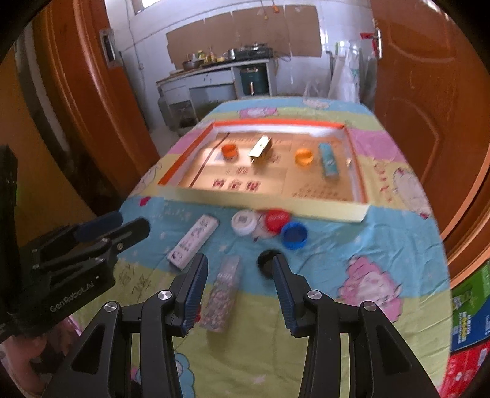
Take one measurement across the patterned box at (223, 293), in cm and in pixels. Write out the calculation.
Actual span: about 2.3 cm
Endpoints: (211, 289), (235, 297)
Span in pixels = sqrt((235 - 211)^2 + (297 - 289)^2) = 25 px
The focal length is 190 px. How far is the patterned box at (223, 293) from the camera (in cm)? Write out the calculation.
Depth = focal length * actual span / span in pixels = 190 * 2.3 / 25 = 17.5 cm
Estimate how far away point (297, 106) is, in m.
0.494
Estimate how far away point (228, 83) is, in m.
1.467
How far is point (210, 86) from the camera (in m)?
1.742
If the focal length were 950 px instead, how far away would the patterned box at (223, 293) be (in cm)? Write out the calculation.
Depth = focal length * actual span / span in pixels = 950 * 2.3 / 25 = 87.4 cm
